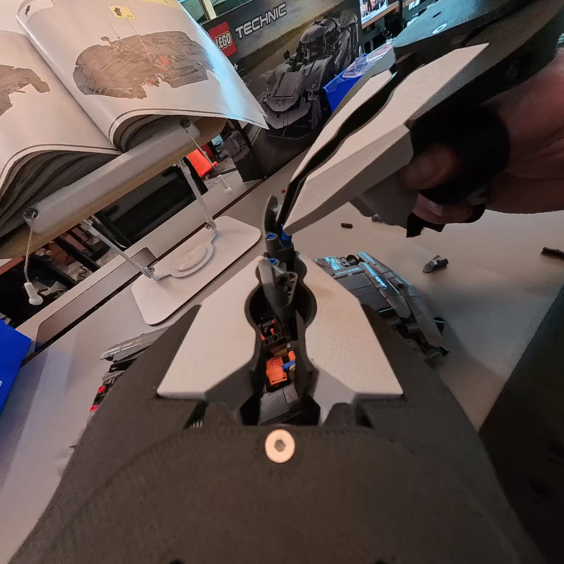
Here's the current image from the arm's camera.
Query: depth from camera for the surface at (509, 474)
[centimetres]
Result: 12 cm
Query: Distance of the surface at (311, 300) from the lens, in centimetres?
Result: 10 cm
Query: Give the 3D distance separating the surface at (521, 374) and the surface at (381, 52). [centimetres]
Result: 55 cm
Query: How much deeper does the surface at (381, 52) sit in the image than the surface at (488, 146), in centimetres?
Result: 32 cm
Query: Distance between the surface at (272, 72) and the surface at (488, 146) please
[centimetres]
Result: 53 cm
